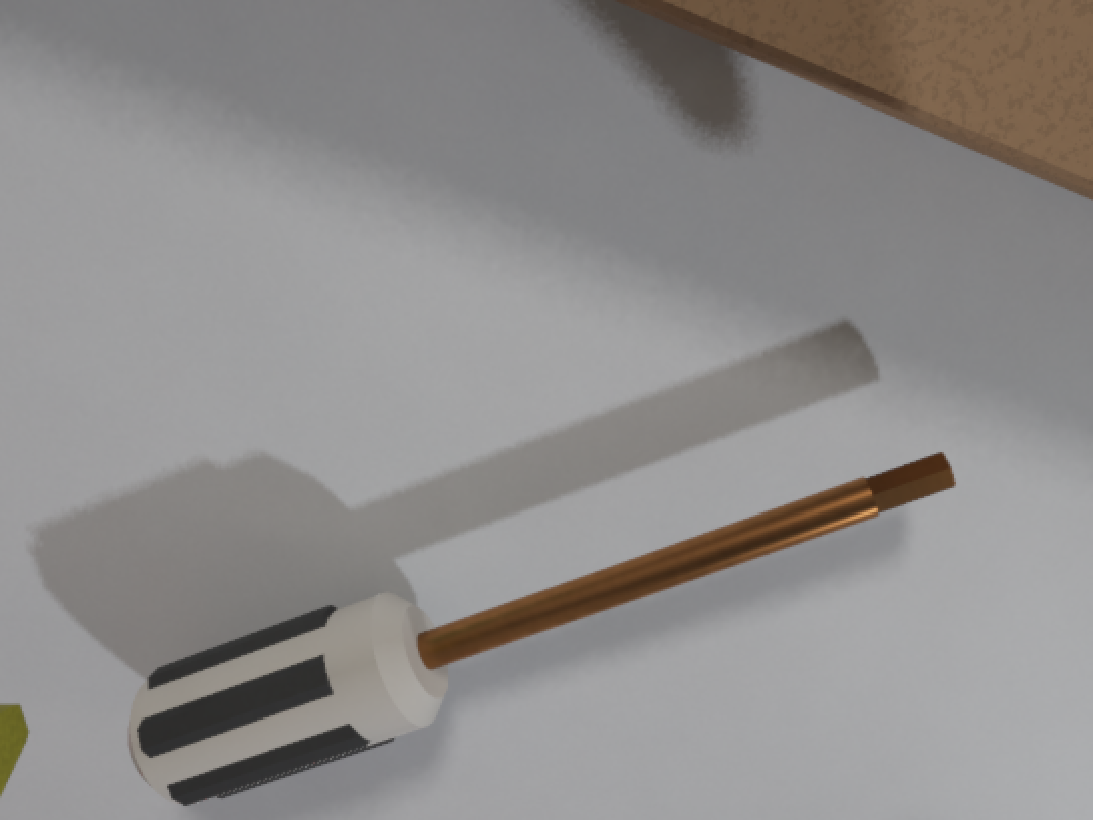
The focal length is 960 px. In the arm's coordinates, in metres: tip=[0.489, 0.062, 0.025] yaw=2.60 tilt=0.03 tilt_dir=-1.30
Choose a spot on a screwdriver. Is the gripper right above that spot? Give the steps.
Screwdriver: pixel (398, 660)
Spot straight below the gripper: (585, 518)
Offset right in the picture ≈ -0.024 m
Offset up in the picture ≈ -0.013 m
Picture right, in the arm's axes = (cos(yaw), sin(yaw)) = (cos(2.60), sin(2.60)) = (-0.857, 0.516)
Picture up, in the arm's axes = (-sin(yaw), cos(yaw)) = (-0.516, -0.857)
Move = offset right * picture right + offset up * picture up = -0.024 * (-0.857, 0.516) + (-0.013) * (-0.516, -0.857) = (0.027, -0.001) m
New position = tip + move = (0.489, 0.062) + (0.027, -0.001) = (0.516, 0.061) m
Length of the move = sqrt(0.027^2 + (-0.001)^2) = 0.027 m
Lined up (within 0.02 m)? 0.027 >= 0.02, so no
